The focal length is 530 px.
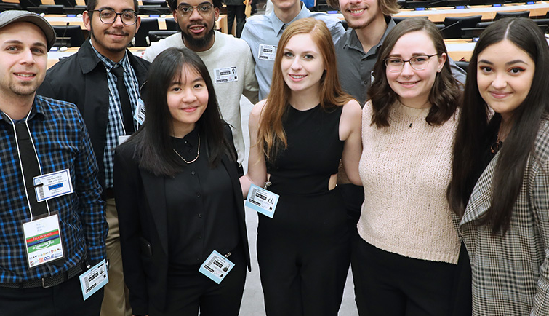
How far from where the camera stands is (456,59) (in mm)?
5176

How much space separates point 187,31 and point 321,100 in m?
0.82

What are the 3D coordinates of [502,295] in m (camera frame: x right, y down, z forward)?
(0.64, 0.39, 1.48)

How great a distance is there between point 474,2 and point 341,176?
7888mm

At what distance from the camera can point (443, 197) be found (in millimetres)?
1679

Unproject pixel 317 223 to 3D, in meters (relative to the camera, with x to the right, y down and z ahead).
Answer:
(0.16, 0.24, 1.94)

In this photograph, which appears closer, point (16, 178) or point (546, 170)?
point (546, 170)

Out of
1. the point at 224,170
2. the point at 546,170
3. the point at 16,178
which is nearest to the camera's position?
the point at 546,170

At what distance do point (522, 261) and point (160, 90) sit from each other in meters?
1.22

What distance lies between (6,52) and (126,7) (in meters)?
0.60

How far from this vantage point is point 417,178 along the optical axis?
170 centimetres

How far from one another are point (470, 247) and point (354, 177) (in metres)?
0.55

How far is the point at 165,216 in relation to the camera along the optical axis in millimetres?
1801

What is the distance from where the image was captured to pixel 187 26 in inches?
94.5

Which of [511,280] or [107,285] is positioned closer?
[511,280]

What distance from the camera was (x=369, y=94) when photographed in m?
1.87

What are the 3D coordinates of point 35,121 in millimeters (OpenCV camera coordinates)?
(-736, -113, 1652)

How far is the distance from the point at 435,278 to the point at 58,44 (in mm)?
5492

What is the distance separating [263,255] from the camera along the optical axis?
6.70 feet

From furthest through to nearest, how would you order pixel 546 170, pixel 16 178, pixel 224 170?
pixel 224 170 → pixel 16 178 → pixel 546 170

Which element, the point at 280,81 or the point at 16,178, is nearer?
the point at 16,178

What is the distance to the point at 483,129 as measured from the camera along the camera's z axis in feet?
5.22

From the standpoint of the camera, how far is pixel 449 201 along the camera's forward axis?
1.67 meters
